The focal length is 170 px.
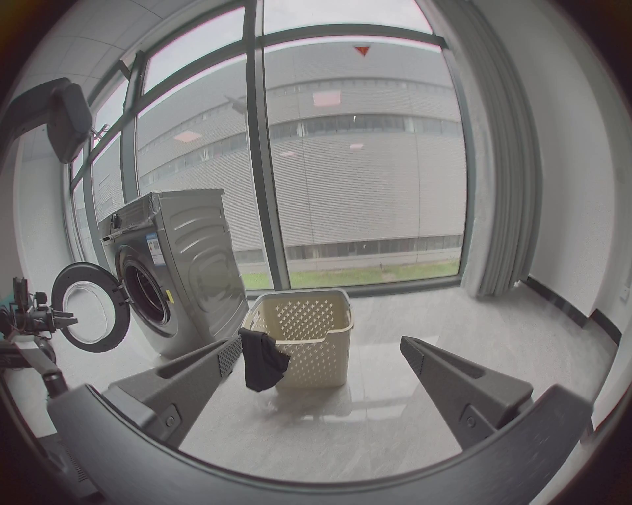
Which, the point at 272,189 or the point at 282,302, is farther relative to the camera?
the point at 272,189

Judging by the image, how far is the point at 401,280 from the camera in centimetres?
124.7

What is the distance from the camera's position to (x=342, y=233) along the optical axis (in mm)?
1164

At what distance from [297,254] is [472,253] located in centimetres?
124.7

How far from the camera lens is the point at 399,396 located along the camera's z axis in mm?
500

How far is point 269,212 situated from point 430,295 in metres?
1.264

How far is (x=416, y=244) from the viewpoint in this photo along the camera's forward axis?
1.147 meters

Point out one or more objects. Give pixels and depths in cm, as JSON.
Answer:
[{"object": "laundry basket", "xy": [310, 329], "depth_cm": 76.4}]

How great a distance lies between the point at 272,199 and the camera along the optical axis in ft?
3.464

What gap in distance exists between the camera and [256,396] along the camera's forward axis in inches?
22.00

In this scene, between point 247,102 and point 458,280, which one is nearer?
point 247,102

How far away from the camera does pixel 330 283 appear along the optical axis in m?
1.295

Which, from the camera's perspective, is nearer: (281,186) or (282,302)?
(282,302)

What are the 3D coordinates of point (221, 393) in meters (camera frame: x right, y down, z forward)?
(-0.426, 0.630, 0.558)

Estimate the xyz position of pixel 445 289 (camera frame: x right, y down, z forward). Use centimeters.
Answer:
(101.2, 29.3, 113.0)

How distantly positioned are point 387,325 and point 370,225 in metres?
0.655

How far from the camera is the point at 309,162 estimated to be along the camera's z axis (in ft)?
3.368

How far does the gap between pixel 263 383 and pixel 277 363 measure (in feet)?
0.278
